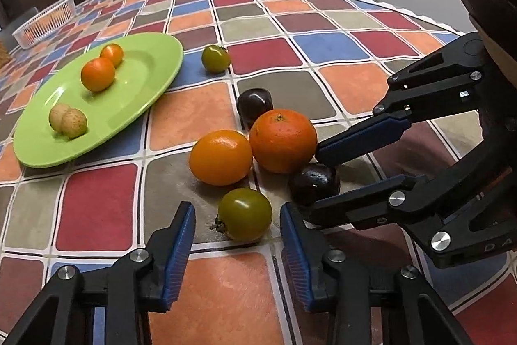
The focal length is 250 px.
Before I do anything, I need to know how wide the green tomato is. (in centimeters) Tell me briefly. 2.7 centimetres or so.
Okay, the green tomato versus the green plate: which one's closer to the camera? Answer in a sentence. The green tomato is nearer the lens.
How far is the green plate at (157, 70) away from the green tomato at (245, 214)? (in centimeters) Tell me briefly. Just about 18.1 centimetres.
